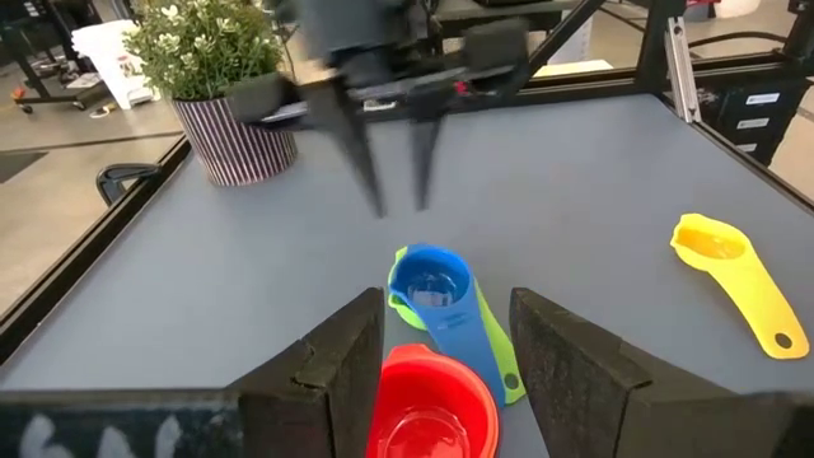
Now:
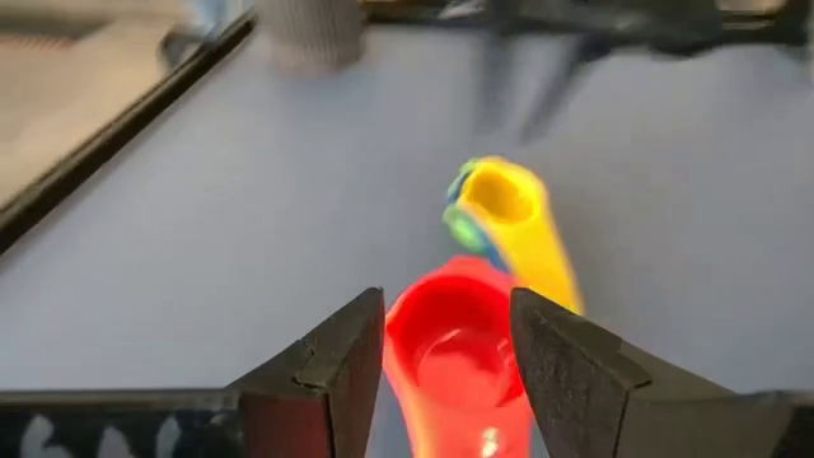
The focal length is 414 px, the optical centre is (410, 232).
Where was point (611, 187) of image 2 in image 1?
[533, 244]
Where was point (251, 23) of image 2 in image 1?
[184, 147]
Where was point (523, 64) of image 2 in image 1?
[439, 144]
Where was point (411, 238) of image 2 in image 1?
hidden
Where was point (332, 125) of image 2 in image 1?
[272, 232]
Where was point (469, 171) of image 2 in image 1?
[401, 258]
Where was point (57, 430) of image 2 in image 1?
on the gripper
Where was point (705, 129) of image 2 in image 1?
[602, 176]
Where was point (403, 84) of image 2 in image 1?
[335, 181]
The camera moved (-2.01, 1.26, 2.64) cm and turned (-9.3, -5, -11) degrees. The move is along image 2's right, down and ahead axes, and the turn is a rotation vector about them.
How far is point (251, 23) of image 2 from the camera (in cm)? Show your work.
In image 1: (184, 147)
Lens distortion: small
Without the rotation = (184, 147) rotated by (9.3, 5, 11) degrees = (245, 40)
Disparity in y = 40 − 23 = 17 px
Pixels from centre = 40 − 232 = -192 px
Depth = (focal length × move down − pixels from centre × move ahead) ÷ disparity = (414 × 1.26 − (-192) × 2.64) ÷ 17 = (521.64 − (-506.88)) ÷ 17 = 1028.52 ÷ 17 = 60.5 cm
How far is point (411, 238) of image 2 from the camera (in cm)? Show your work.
In image 1: hidden, so can't triangulate
Estimated depth ≈ 31.7 cm
